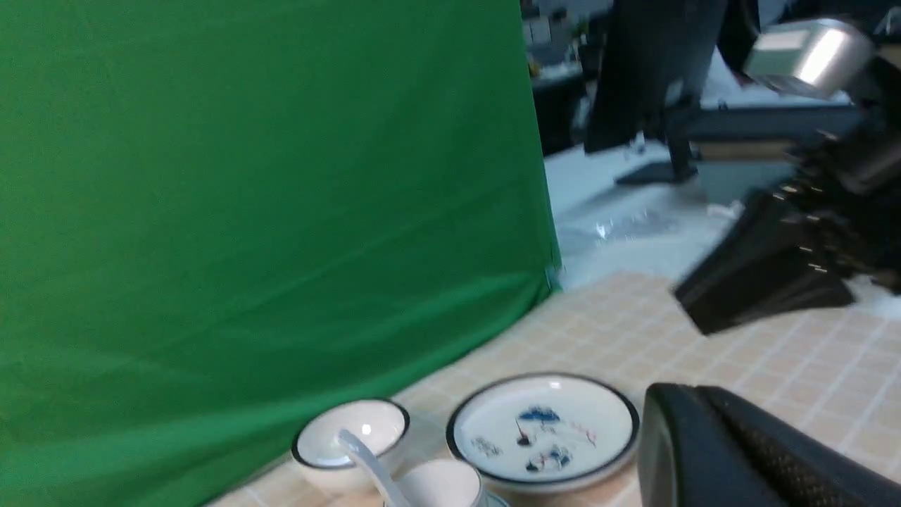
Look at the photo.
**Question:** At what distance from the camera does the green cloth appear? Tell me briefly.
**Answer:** I'd say 0.631 m.

